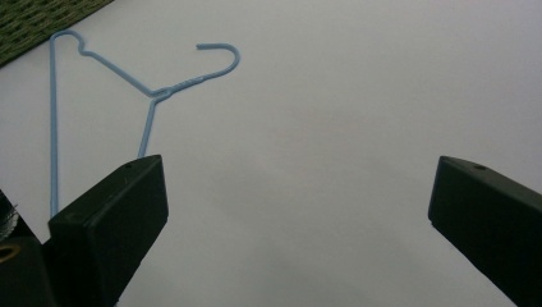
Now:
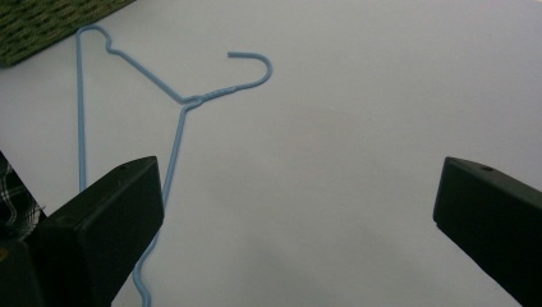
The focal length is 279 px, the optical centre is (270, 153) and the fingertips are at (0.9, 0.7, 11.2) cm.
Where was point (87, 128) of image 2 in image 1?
[60, 128]
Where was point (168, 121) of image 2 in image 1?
[138, 115]
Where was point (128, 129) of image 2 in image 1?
[100, 126]
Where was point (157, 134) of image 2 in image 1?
[128, 129]
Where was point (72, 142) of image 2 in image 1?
[45, 143]
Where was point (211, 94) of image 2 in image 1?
[180, 85]
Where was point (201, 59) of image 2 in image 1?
[170, 53]
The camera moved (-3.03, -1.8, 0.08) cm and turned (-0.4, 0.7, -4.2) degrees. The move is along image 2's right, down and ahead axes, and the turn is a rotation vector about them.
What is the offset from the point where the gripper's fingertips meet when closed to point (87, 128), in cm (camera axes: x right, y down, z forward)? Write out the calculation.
In image 1: (60, 128)
Lens distortion: small
Without the rotation = (60, 128) rotated by (0.4, -0.7, 4.2) degrees = (57, 110)
Disparity in x = 57 - 87 = -30 px
Pixels from centre = 57 - 270 = -213 px
Depth = (focal length · move right - pixels from centre · move ahead) / disparity = (279 · (-3.03) - (-213) · 0.08) / (-30) = (-845.37 - (-17.04)) / (-30) = -828.33 / (-30) = 27.6 cm
Right of the camera ≈ -18.3 cm
Down from the camera ≈ -2.5 cm
From the fingertips = (right, down, depth) - fingertips = (-18.3, -2.5, 27.6) - (0.9, 0.7, 11.2) = (-19.2, -3.2, 16.4) cm
Between the fingers? no
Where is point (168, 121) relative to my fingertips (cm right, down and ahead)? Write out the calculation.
In image 1: (138, 115)
Lens distortion: small
Without the rotation = (138, 115) rotated by (0.4, -0.7, 4.2) degrees = (137, 103)
Disparity in x = 137 - 168 = -31 px
Pixels from centre = 137 - 270 = -133 px
Depth = (focal length · move right - pixels from centre · move ahead) / disparity = (279 · (-3.03) - (-133) · 0.08) / (-31) = (-845.37 - (-10.64)) / (-31) = -834.73 / (-31) = 26.9 cm
Right of the camera = (x - centre x) · depth / focal length = (168 - 270) · 26.9 / 279 = -9.8 cm
Down from the camera = (y - centre y) · depth / focal length = (121 - 153) · 26.9 / 279 = -3.1 cm
From the fingertips = (right, down, depth) - fingertips = (-9.8, -3.1, 26.9) - (0.9, 0.7, 11.2) = (-10.7, -3.8, 15.7) cm
Between the fingers? no
